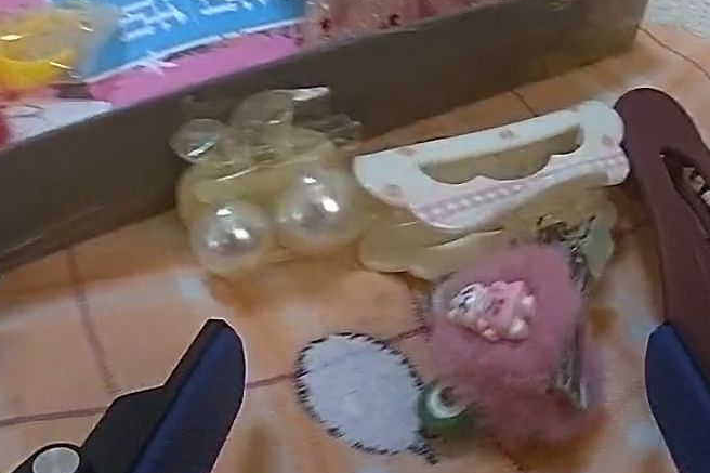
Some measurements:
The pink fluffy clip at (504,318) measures 2.6 centimetres across.
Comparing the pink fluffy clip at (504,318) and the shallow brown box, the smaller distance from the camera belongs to the pink fluffy clip.
